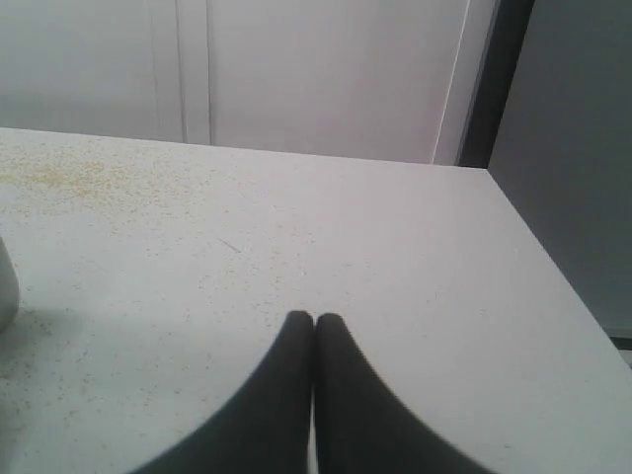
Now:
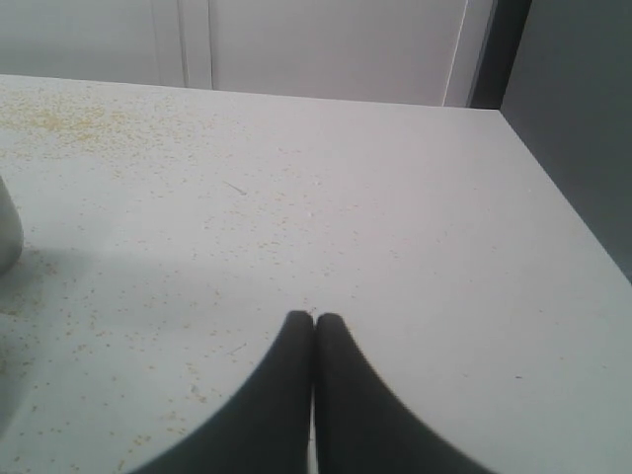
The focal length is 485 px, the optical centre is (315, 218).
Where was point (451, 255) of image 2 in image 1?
[441, 317]
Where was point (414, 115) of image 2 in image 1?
[405, 173]
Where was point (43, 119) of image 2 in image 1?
[44, 175]
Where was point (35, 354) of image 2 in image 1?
[25, 419]
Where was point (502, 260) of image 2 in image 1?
[490, 323]
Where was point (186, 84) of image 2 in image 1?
[184, 135]
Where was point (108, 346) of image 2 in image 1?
[98, 412]
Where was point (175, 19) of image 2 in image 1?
[176, 74]
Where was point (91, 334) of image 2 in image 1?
[82, 399]
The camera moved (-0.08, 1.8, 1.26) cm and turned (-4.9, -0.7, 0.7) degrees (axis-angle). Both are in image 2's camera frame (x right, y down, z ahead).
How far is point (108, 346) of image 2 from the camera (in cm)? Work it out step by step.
Match in image 1: (98, 412)
Lens distortion: small
With the camera's turn undone = (98, 412) rotated by (4.9, 0.7, -0.7) degrees = (113, 367)
Shift in y = 367 - 346 = 21 px
Pixels from centre = 367 - 218 = 149 px
Depth = (focal length * move down - pixels from centre * move ahead) / shift = (485 * 1.8 - 149 * 1.26) / 21 = (873 - 187.74) / 21 = 685.26 / 21 = 32.6 cm
